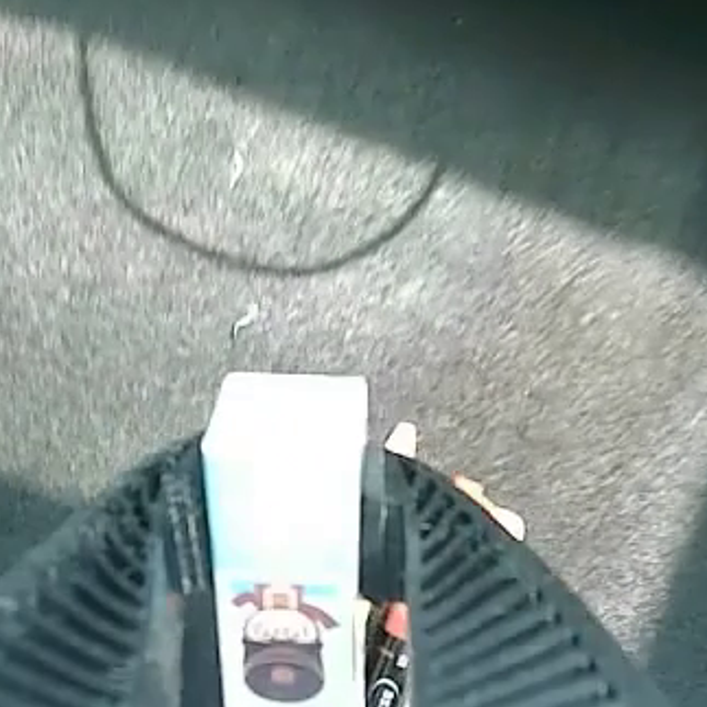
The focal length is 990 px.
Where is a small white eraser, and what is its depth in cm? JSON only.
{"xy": [287, 434], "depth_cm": 13.2}
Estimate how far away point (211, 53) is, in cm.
24.5
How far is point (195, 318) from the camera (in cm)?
24.4
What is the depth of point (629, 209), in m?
0.26
